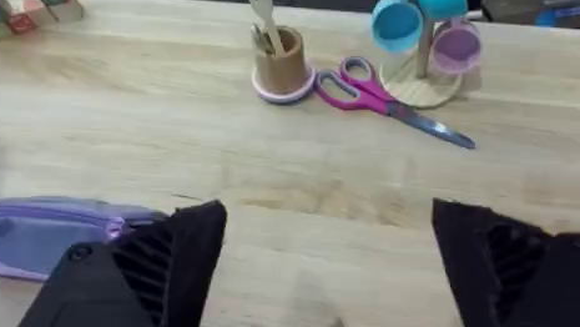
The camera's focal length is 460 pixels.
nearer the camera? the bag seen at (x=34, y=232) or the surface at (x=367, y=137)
bag seen at (x=34, y=232)
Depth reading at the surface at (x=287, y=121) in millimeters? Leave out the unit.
554
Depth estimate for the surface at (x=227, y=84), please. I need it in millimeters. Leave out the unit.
598
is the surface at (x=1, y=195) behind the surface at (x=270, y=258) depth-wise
yes
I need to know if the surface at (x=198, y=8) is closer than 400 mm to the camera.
no
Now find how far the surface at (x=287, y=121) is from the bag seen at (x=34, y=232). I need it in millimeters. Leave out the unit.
283
